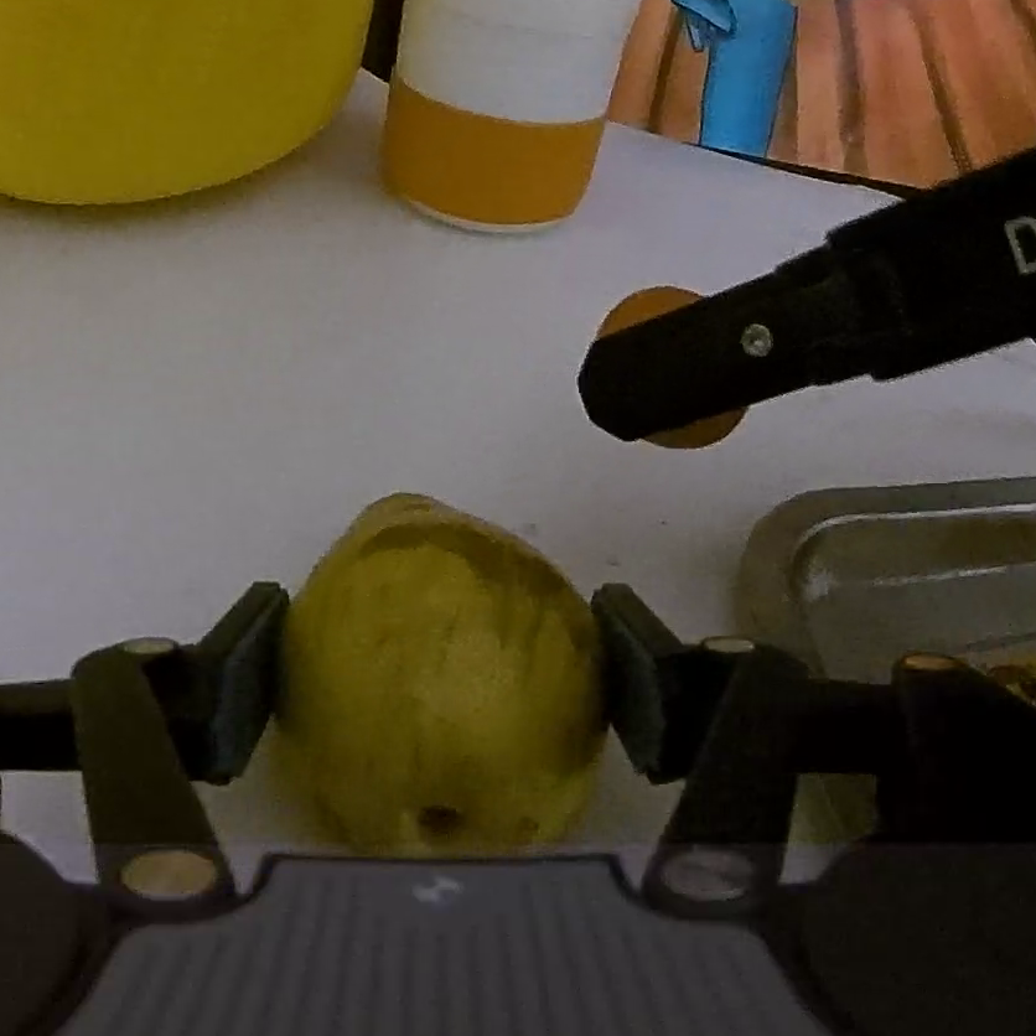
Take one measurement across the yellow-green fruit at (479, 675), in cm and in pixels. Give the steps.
Real span ≈ 4.5 cm
Edges: (281, 675), (600, 675)
Span in the image = 600 - 281 = 319 px
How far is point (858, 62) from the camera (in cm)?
65.9
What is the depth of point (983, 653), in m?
0.188
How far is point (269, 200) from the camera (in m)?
0.313
